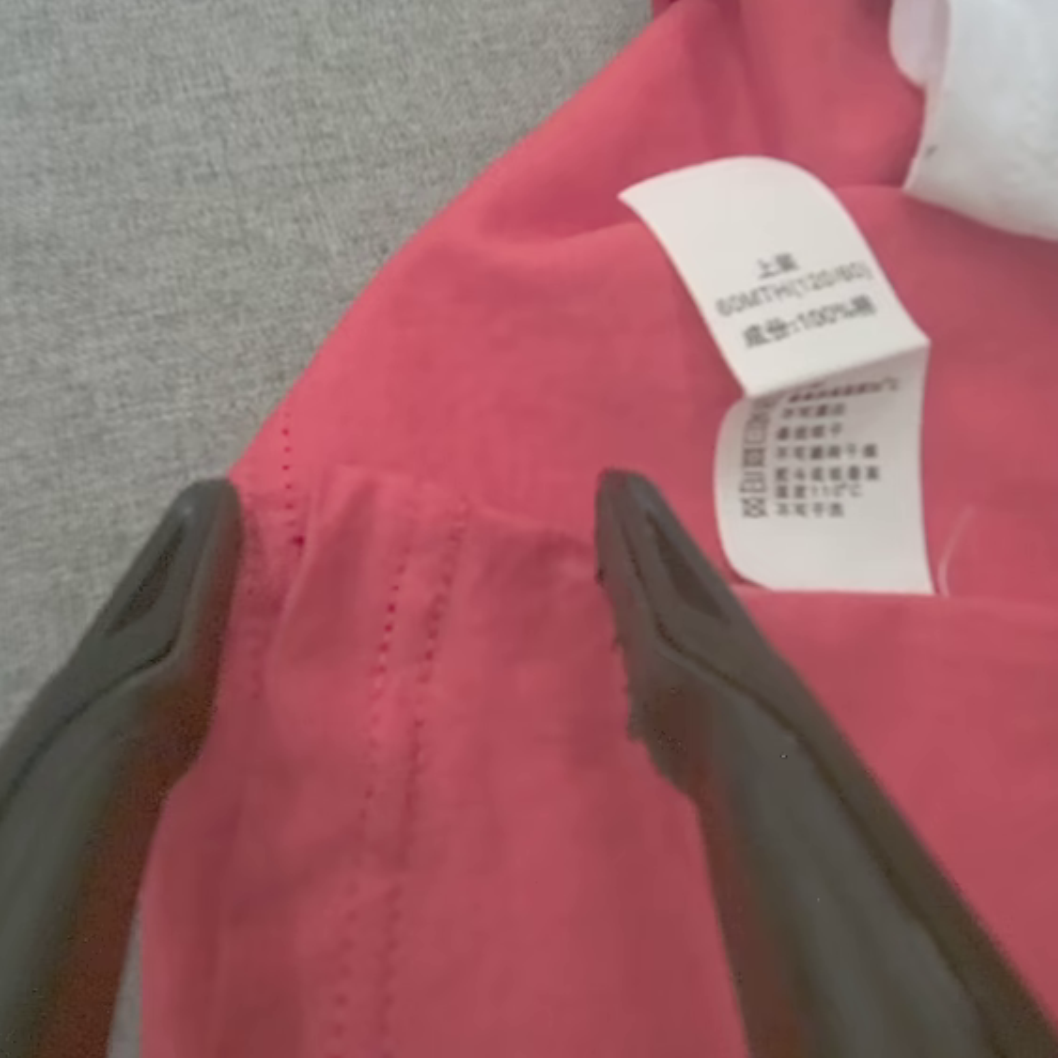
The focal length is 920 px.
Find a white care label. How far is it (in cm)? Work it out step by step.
Location: (818, 339)
Edges: (741, 156), (867, 589)
Span in pixels = √((867 - 741)² + (589 - 156)²) = 451 px
Physical span ≈ 5.7 cm
Depth = focal length × physical span / span in pixels = 920 × 5.7 / 451 = 11.6 cm
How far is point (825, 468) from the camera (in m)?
0.11
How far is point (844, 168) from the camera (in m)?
0.12
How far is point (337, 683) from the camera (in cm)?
10.0
